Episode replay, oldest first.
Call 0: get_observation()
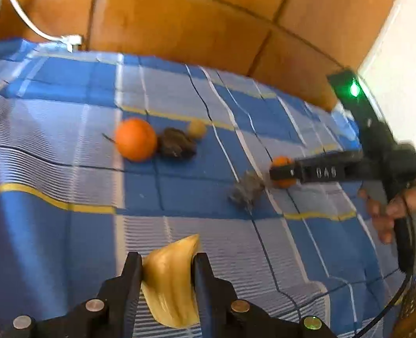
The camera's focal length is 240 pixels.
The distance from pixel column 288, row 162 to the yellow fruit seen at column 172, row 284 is 233 mm.
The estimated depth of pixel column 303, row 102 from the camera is 659 mm.
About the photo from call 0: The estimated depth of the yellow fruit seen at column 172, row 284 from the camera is 105 mm.
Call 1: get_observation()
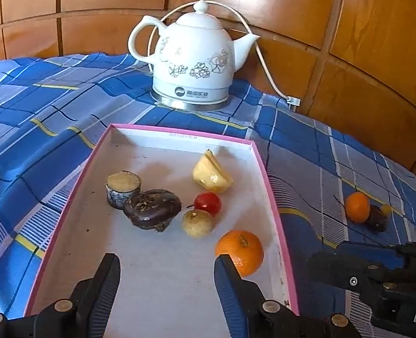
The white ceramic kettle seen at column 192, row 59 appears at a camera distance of 369 mm.
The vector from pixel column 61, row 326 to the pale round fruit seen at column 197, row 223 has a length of 153 mm.
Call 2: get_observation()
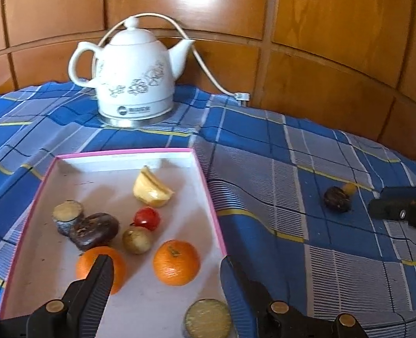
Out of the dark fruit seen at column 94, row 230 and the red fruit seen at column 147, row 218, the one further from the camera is the red fruit.
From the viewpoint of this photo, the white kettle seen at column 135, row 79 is 371 mm away.
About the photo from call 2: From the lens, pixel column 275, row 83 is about 551 mm away.
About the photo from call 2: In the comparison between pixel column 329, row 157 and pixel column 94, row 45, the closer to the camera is pixel column 94, row 45.
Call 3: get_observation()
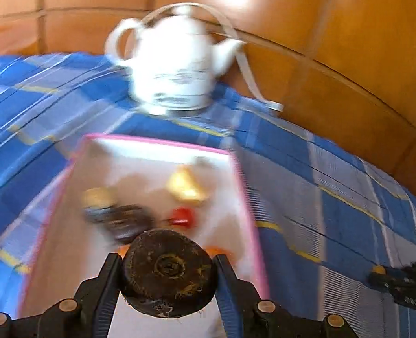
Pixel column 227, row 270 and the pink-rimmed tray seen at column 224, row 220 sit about 166 mm from each other.
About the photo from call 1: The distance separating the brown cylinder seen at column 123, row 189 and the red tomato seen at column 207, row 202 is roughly 79 mm.
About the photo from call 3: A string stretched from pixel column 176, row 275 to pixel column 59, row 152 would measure 257 mm.
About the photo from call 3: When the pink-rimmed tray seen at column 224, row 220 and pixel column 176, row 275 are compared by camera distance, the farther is the pink-rimmed tray seen at column 224, row 220.
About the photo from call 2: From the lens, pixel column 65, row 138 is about 360 mm away.
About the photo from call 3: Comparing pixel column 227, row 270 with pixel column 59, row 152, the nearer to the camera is pixel column 227, row 270.
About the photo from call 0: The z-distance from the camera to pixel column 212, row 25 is 468 mm.
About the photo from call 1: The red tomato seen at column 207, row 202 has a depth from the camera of 225 mm.
